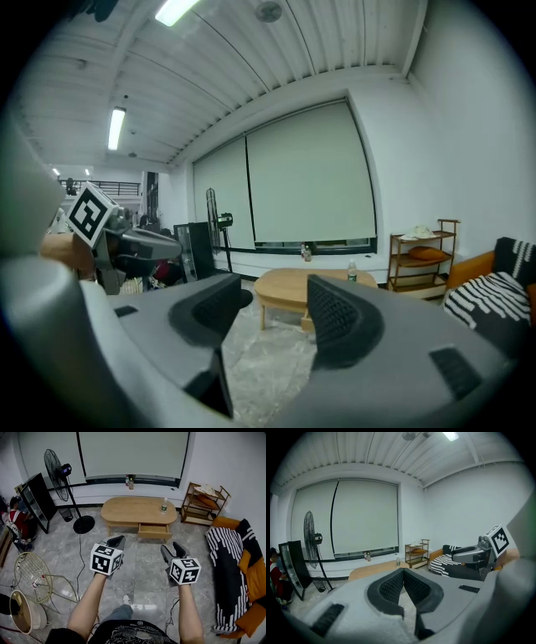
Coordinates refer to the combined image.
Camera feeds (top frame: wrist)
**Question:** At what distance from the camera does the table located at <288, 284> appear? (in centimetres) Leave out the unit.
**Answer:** 99.4

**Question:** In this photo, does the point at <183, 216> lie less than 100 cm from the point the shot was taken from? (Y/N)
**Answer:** N

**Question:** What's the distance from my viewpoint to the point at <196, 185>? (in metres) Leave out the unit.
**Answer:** 2.780

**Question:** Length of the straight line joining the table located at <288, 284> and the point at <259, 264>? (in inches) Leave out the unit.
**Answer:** 34.3

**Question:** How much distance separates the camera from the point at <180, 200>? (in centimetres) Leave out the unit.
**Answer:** 283.8

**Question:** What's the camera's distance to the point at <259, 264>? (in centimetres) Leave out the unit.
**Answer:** 179.2

